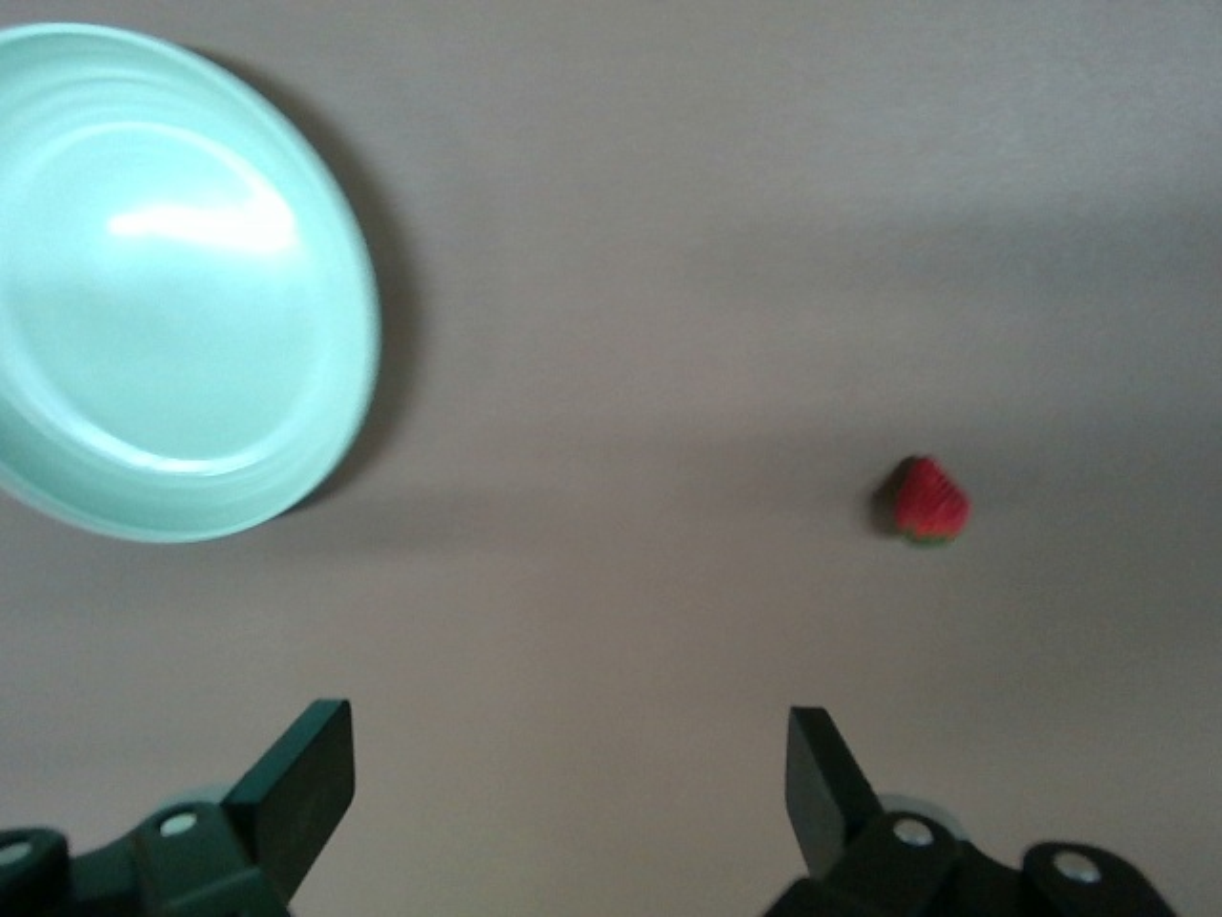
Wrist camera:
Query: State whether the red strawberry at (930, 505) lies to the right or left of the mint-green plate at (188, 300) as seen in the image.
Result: Right.
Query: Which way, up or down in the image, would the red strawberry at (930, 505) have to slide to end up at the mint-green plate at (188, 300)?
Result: Up.
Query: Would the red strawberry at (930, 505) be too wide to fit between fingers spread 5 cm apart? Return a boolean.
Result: False
